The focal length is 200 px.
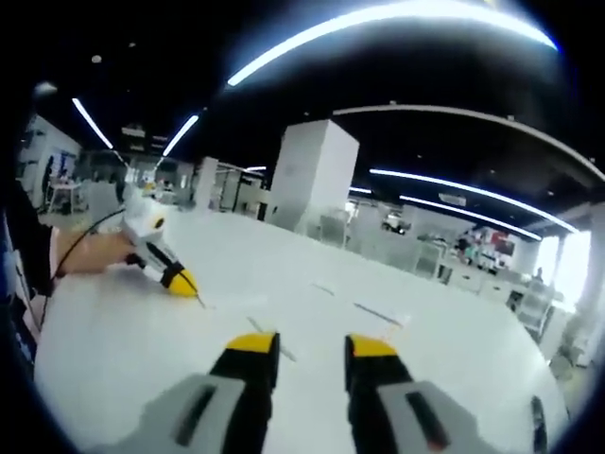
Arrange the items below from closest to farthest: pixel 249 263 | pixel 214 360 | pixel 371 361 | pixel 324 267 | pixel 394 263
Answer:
1. pixel 371 361
2. pixel 214 360
3. pixel 249 263
4. pixel 324 267
5. pixel 394 263

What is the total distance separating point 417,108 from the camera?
5.934 feet

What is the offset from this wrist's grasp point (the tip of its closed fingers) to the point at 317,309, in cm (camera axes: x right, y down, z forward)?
(0.2, 6.9, 22.3)

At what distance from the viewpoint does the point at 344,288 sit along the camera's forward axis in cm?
48.2

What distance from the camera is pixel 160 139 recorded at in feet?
11.751

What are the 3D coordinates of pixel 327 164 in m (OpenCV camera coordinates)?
(0.261, -1.157, 2.794)

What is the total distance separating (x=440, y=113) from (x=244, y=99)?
299.2 centimetres

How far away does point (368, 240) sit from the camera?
1.276m

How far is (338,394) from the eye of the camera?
16.3cm

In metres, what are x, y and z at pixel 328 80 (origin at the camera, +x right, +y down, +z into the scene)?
(0.237, -2.073, 1.931)

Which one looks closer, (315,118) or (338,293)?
(338,293)

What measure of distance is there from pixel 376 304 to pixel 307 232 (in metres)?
2.383

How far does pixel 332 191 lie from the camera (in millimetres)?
2982

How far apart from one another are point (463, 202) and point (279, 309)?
5290 millimetres

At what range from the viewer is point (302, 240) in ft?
3.563

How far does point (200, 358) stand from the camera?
16.6cm

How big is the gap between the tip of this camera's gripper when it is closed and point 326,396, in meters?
0.108

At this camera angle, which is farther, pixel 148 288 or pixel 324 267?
pixel 324 267

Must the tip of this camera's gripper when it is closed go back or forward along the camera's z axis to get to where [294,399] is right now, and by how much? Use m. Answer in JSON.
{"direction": "forward", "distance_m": 0.021}

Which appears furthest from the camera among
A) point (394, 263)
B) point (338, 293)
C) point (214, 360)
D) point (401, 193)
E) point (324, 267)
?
point (401, 193)

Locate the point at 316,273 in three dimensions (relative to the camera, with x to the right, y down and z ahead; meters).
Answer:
(0.018, 0.091, 0.565)

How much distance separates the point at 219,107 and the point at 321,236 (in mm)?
2947

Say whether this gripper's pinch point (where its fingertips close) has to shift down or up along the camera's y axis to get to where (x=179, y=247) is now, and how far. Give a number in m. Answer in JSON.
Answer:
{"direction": "up", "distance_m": 0.039}

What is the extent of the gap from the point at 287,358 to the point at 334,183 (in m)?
2.995

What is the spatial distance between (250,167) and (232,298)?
5.404m

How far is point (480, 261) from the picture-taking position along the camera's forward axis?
12.352ft

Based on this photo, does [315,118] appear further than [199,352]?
Yes
